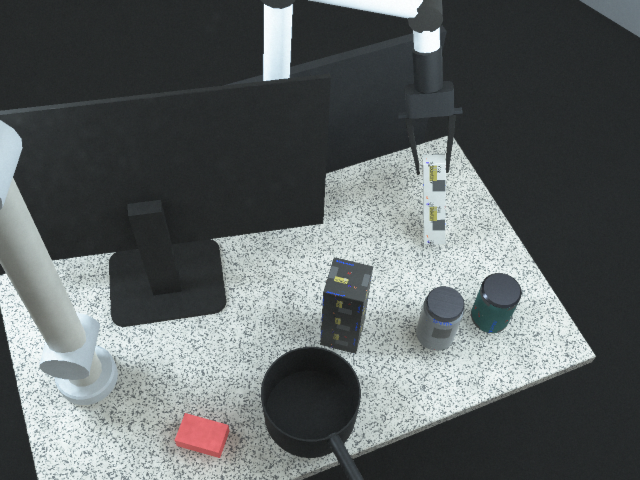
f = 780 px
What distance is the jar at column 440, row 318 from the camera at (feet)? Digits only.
4.5
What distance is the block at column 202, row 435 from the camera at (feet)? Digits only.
4.4
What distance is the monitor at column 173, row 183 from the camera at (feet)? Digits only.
4.2
